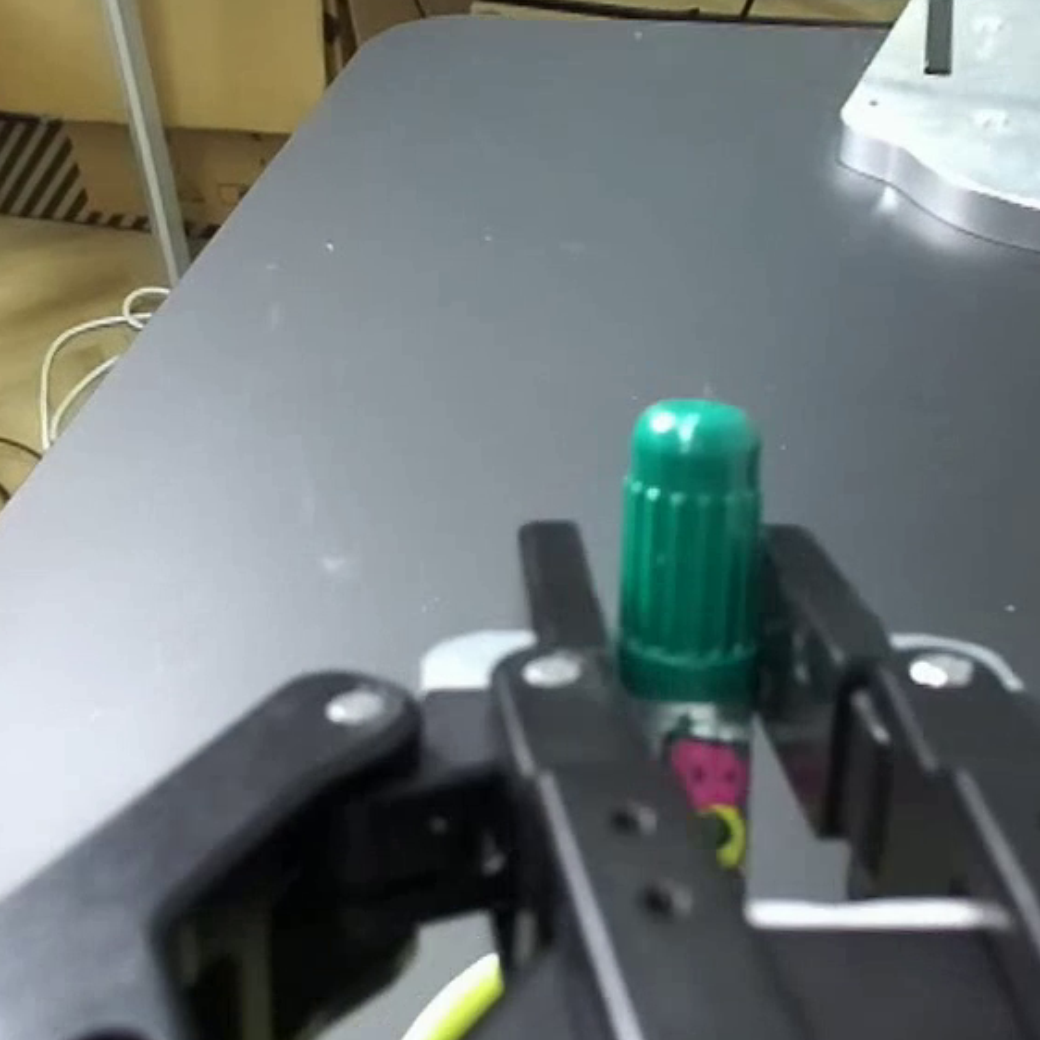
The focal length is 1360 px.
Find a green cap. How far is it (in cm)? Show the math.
Pixel: (687, 548)
Opposite edges: (684, 700), (697, 401)
Span in pixels = sqrt((697 - 684)^2 + (700 - 401)^2) = 299 px
Actual span: about 3.5 cm
Depth = focal length * actual span / span in pixels = 1360 * 3.5 / 299 = 15.9 cm
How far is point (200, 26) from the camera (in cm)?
184.5
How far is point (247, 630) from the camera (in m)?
0.402
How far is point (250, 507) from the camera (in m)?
0.445
